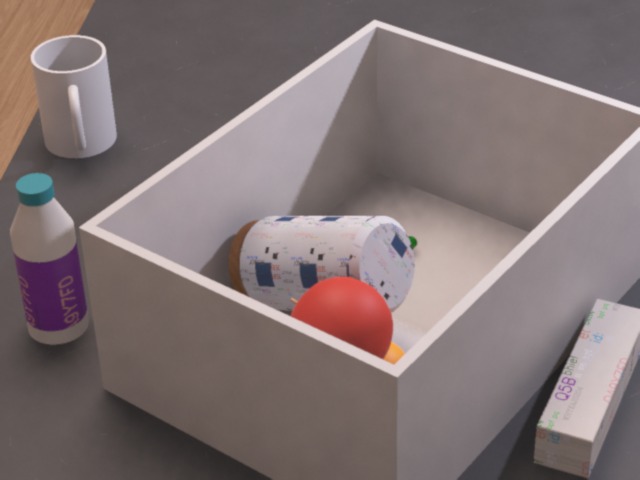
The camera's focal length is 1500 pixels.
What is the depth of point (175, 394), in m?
1.207
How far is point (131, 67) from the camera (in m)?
1.697
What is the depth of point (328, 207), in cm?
145.6
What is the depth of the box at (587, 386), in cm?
126.6
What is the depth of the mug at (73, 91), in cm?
156.1
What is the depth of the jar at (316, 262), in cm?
134.7
